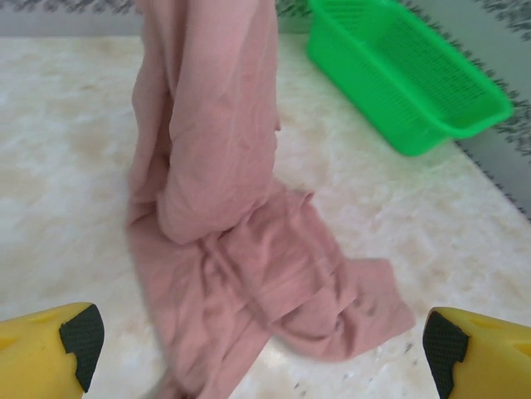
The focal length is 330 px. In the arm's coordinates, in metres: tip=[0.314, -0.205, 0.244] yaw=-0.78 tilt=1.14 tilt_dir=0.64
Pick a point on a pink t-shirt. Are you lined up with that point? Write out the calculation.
Pink t-shirt: at (224, 249)
Going straight down, the gripper lands: below the picture
Offset right in the picture ≈ 0.027 m
Offset up in the picture ≈ 0.136 m
Picture right, in the arm's axes = (cos(yaw), sin(yaw)) = (cos(-0.78), sin(-0.78)) = (0.711, -0.703)
Picture up, in the arm's axes = (-sin(yaw), cos(yaw)) = (0.703, 0.711)
Move = offset right * picture right + offset up * picture up = 0.027 * (0.711, -0.703) + 0.136 * (0.703, 0.711) = (0.115, 0.078) m
New position = tip + move = (0.314, -0.205) + (0.115, 0.078) = (0.429, -0.127) m
Length of the move = sqrt(0.115^2 + 0.078^2) = 0.139 m
Lined up (within 0.02 m)? 0.139 >= 0.02, so no
